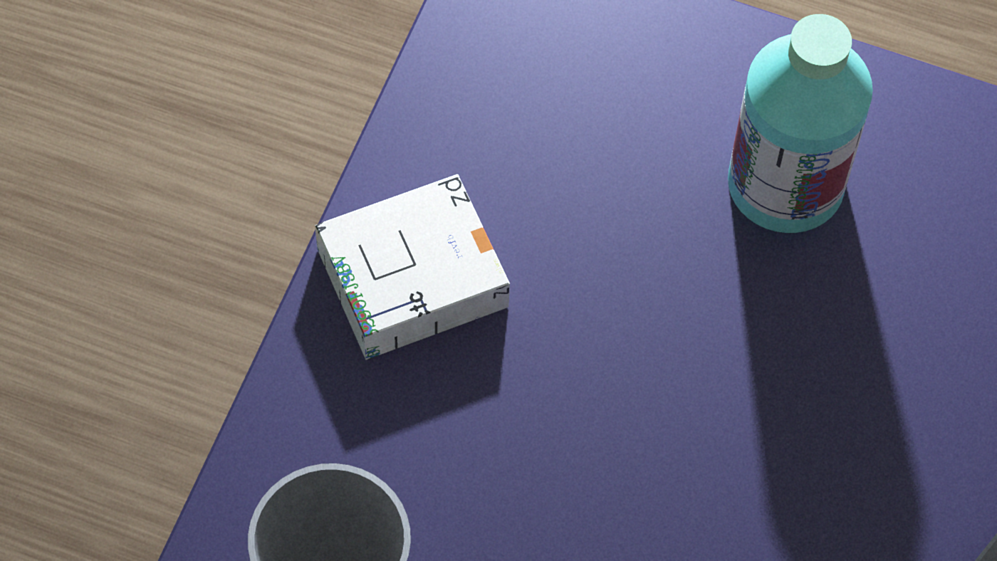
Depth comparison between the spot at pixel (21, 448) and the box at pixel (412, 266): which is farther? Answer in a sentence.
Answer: Of the spot at pixel (21, 448) and the box at pixel (412, 266), the one with the larger depth is the spot at pixel (21, 448).
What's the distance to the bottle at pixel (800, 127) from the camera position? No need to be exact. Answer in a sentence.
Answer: The bottle at pixel (800, 127) is at a depth of 1.2 m.
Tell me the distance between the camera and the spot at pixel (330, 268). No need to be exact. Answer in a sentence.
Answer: The depth at the spot at pixel (330, 268) is 1.3 m.
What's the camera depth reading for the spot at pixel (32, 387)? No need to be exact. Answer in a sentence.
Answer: In camera coordinates, the spot at pixel (32, 387) has a depth of 2.0 m.
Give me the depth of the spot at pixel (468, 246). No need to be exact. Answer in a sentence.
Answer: Looking through the camera, the spot at pixel (468, 246) is about 1.3 m away.
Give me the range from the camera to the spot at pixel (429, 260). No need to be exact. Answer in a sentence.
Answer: From the lens, the spot at pixel (429, 260) is about 1.3 m away.
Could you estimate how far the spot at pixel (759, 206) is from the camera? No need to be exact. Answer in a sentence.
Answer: The z-distance from the camera to the spot at pixel (759, 206) is 1.3 m.
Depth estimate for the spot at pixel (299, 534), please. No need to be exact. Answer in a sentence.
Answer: The distance between the lens and the spot at pixel (299, 534) is 1.2 m.
